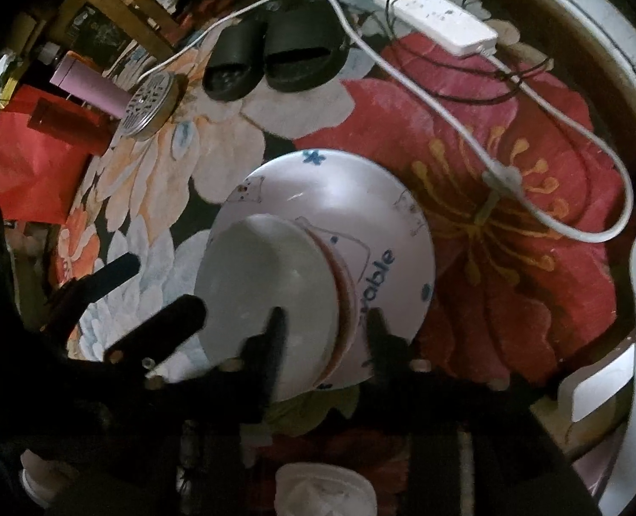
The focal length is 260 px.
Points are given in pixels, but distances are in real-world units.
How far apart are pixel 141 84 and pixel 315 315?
2.069 feet

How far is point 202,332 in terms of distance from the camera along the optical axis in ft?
0.51

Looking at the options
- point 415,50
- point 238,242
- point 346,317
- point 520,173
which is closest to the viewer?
point 346,317

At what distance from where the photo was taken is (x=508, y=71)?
18.9 cm

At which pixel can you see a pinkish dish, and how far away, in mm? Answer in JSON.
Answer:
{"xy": [346, 293], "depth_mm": 125}

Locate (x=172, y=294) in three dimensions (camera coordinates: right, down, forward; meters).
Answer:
(-0.185, 0.046, 0.293)

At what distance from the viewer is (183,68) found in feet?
1.14

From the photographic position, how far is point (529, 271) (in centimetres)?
18.5

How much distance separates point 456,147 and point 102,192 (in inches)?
23.17

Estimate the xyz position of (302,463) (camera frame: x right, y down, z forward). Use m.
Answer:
(-0.017, 0.219, 0.214)

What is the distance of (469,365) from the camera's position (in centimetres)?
19.5

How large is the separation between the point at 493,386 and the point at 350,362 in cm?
12.3

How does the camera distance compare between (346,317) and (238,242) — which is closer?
(346,317)

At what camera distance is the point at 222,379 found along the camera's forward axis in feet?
0.23

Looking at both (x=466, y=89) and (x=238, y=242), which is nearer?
(x=238, y=242)

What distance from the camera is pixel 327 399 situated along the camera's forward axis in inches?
8.73

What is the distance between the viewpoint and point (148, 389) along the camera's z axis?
0.07 meters

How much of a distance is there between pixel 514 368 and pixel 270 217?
0.824 ft
